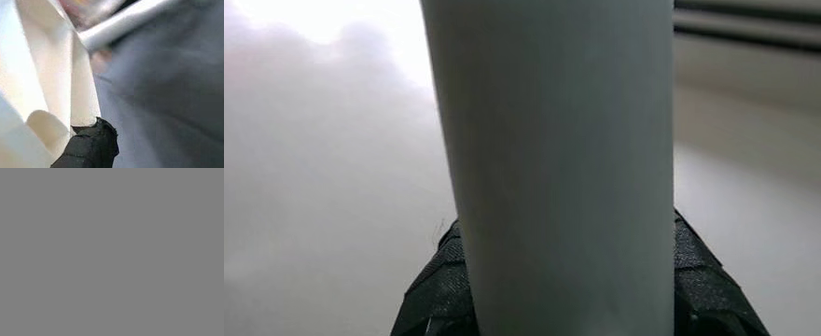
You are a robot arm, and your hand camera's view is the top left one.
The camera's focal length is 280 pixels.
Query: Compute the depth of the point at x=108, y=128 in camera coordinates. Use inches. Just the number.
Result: 3.8
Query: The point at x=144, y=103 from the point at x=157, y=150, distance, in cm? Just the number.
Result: 12.3
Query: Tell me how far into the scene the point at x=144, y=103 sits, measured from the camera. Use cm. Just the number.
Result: 44.6
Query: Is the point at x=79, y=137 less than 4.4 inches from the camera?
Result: Yes
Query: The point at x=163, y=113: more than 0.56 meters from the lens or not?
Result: No
